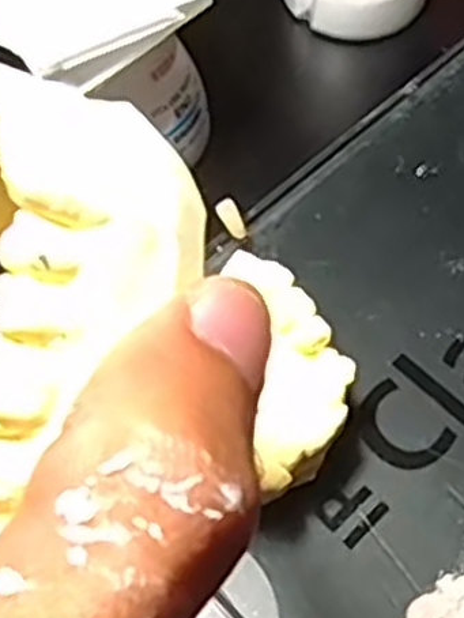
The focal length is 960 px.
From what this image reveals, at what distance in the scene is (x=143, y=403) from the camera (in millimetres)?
94

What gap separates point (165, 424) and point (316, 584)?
15.2 cm

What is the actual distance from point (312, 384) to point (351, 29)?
0.472ft

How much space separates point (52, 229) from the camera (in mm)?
105

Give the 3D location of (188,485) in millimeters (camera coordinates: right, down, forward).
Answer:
(-4, 16, 88)

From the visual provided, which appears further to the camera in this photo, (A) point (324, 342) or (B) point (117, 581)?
(A) point (324, 342)

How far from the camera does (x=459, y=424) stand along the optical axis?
0.249 metres

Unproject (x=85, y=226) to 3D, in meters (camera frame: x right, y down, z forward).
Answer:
(-0.016, -0.009, 0.106)

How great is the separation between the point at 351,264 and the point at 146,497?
0.625ft

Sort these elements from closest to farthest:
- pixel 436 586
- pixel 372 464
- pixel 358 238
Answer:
pixel 436 586, pixel 372 464, pixel 358 238

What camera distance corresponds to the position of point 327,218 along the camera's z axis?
278 mm

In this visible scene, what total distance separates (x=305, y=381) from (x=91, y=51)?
0.096 metres

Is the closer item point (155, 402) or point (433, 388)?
point (155, 402)

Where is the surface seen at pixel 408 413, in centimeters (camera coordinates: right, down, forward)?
(4.7, 2.7, 25.1)

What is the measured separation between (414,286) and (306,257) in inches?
1.24

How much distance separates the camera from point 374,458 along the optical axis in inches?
9.67

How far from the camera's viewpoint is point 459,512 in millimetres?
234

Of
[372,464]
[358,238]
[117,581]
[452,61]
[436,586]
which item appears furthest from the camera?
[452,61]

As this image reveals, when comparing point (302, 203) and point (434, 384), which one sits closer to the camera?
point (434, 384)

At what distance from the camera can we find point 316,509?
0.240 metres

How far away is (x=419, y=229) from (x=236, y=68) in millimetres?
112

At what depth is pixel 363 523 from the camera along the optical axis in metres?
0.237

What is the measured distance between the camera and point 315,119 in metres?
0.353
